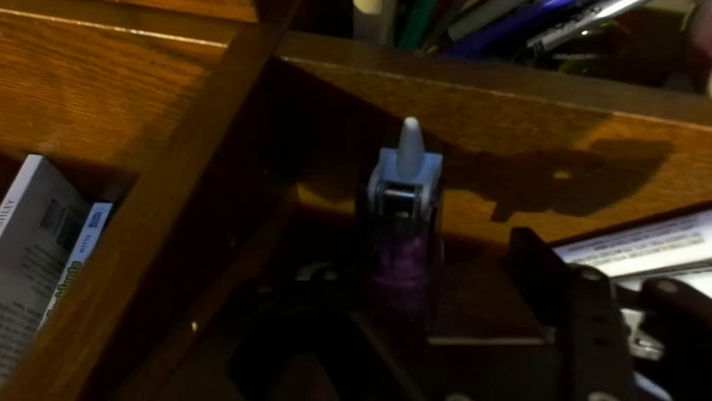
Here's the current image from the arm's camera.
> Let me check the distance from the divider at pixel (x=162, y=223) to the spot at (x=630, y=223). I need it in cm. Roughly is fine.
Around 18 cm
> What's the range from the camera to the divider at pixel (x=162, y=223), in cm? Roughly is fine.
Around 10 cm
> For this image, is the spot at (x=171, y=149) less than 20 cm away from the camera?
Yes
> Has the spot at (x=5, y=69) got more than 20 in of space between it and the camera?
No
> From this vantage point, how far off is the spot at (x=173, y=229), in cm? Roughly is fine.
Around 10 cm
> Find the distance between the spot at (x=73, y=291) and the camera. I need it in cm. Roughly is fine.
Around 9 cm
